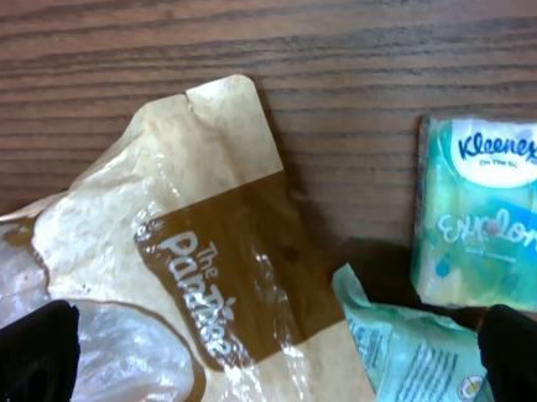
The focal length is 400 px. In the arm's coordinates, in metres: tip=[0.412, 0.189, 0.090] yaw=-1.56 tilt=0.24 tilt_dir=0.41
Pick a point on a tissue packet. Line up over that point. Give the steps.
Tissue packet: at (495, 162)
Going straight down, the gripper lands at: (308, 221)
Error right in the picture ≈ 0.070 m
Error up in the picture ≈ 0.028 m
Picture right, in the arm's axes = (cos(yaw), sin(yaw)) = (cos(-1.56), sin(-1.56)) = (0.011, -1.000)
Picture up, in the arm's axes = (-sin(yaw), cos(yaw)) = (1.000, 0.011)
Move = error right × picture right + error up × picture up = 0.070 × (0.011, -1.000) + 0.028 × (1.000, 0.011) = (0.029, -0.070) m
New position = tip + move = (0.412, 0.189) + (0.029, -0.070) = (0.441, 0.119) m
Distance to move = √(0.029² + (-0.070)²) = 0.076 m
Lined up before moving (within 0.02 m)? 0.076 ≥ 0.02, so no
